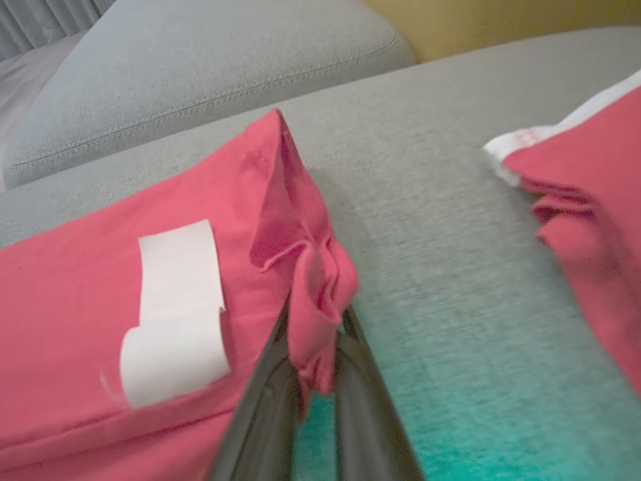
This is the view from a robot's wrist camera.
Say the depth of the garment at (52,320). Use a full sentence.
Answer: The distance from the camera to the garment at (52,320) comes out to 125 mm.
Depth estimate for point (391,43), please. Use a full sentence.
Answer: From where the picture was taken, point (391,43) is about 420 mm away.
Which of these two is further from the camera: point (93,141), point (595,363)? Use a full sentence.
Answer: Measured from the camera, the farther of point (93,141) and point (595,363) is point (93,141).
Tell me how far into the scene point (611,294) sits, measured from the camera. Use a full sentence.
Answer: From where the picture was taken, point (611,294) is about 90 mm away.
Report the depth value at point (473,79). Use a full sentence.
Answer: From the viewpoint of this photo, point (473,79) is 222 mm away.
Report the depth value at point (458,205). Tell me briefly.
Answer: Looking through the camera, point (458,205) is about 134 mm away.
Based on this photo, what's the distance between the garment at (52,320) and point (458,205)? Use a full sentence.
Answer: Point (458,205) lies at a distance from the garment at (52,320) of about 169 mm.
Point (486,338): more than 220 mm from the lens or not?
Answer: No
